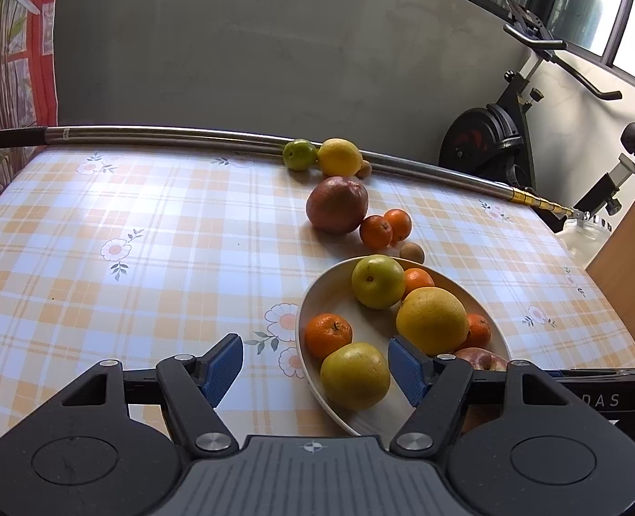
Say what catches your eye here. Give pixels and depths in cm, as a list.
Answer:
- exercise bike (503,134): 113.0 cm
- long metal pole (161,134): 43.8 cm
- orange plaid floral cloth (138,234): 30.9 cm
- cream plate (320,289): 28.6 cm
- big yellow citrus (432,319): 24.7 cm

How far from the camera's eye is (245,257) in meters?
0.325

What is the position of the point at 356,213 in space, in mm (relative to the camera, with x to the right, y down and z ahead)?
(42, -47, 361)

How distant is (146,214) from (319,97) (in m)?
1.261

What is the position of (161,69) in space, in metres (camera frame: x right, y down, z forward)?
(-0.658, -0.800, 1.175)

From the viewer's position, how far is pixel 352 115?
147.0 cm

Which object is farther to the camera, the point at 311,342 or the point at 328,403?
the point at 311,342

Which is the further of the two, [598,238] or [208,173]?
[598,238]

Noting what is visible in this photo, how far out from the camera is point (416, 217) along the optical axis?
0.461 metres

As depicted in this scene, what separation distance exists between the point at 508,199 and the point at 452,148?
36.22 inches

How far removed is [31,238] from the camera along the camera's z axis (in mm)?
262

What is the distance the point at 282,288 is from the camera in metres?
0.306

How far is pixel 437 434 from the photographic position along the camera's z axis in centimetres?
6.2

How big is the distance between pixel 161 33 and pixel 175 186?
1.178m

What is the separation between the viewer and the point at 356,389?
0.205 meters

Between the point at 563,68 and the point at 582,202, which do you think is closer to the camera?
the point at 582,202

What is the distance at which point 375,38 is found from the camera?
122.6 centimetres

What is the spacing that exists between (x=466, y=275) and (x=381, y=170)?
234 mm
